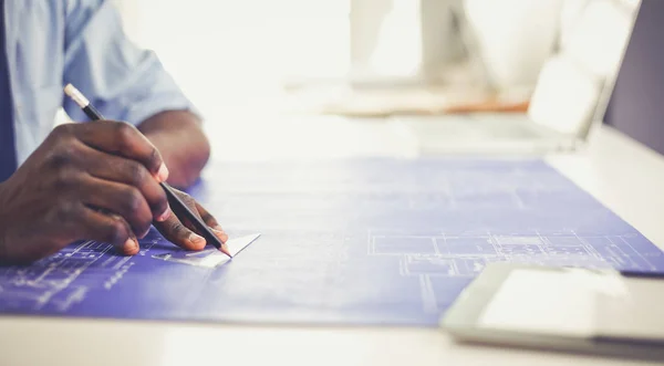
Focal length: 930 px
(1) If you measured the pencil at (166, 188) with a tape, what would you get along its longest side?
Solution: 17.0 cm
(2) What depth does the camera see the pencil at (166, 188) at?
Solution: 67.5 cm
